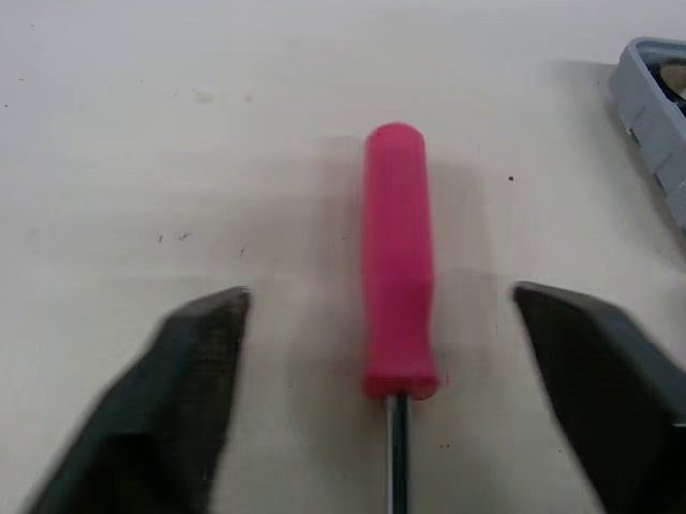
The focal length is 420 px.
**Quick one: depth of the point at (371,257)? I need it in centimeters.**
10.3

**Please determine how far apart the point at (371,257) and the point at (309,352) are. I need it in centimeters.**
2.8

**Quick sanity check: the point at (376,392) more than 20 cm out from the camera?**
No

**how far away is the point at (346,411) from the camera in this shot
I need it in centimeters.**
9.8

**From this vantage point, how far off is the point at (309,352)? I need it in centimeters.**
10.4

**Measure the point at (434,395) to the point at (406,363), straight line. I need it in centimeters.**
1.7

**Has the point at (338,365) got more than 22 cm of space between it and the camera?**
No

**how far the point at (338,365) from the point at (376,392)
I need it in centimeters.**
1.2

